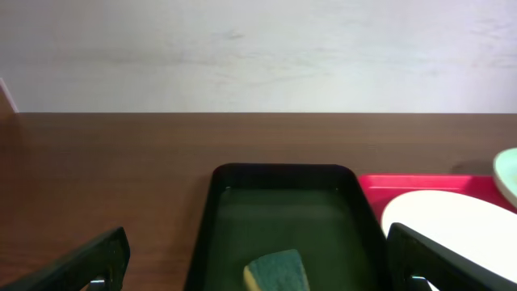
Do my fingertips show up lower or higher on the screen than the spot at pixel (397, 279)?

In the photo, the fingertips appear higher than the spot at pixel (397, 279).

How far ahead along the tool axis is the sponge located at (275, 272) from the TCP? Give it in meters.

That'd be 0.088 m.

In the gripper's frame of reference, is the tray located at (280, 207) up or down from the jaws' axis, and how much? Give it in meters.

It's 0.151 m down.

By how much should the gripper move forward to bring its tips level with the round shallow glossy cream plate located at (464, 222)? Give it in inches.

About 6.9 in along the axis.

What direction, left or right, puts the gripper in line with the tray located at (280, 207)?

That's right.

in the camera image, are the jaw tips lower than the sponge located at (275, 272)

No.

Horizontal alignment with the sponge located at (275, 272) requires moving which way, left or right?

It's right for the sponge located at (275, 272).

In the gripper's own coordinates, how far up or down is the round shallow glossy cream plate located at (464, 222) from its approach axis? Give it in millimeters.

It's 154 mm down in the gripper's frame.

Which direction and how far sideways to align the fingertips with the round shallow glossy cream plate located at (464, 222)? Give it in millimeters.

About 254 mm to the right, I think.

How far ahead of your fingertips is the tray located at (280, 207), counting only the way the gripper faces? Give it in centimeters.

Something like 20.2 cm.

